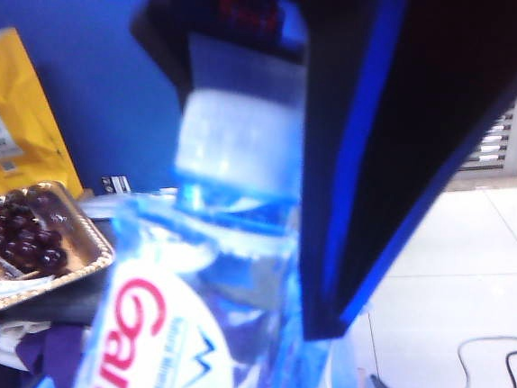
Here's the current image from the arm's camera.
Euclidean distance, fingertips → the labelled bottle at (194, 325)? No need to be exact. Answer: 3 cm
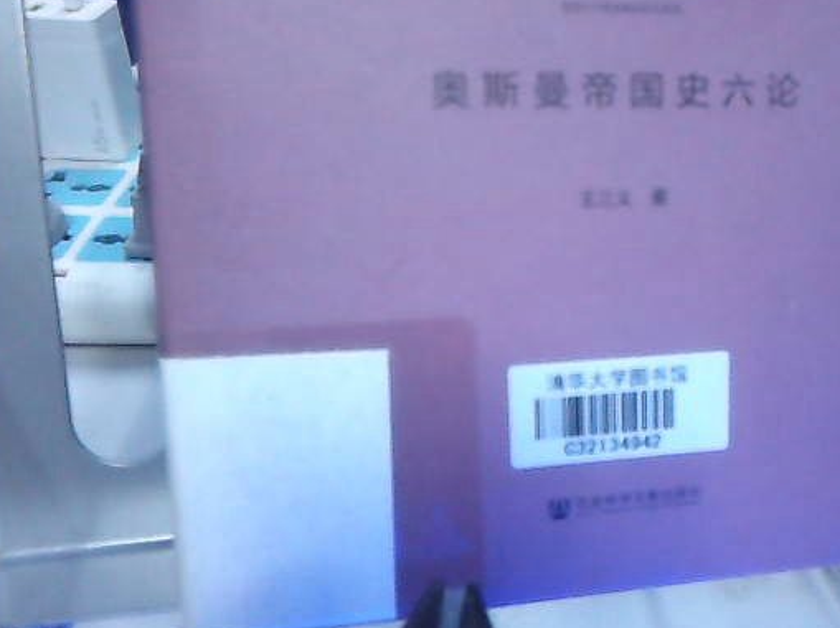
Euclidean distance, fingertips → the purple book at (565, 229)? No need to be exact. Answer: 6 cm
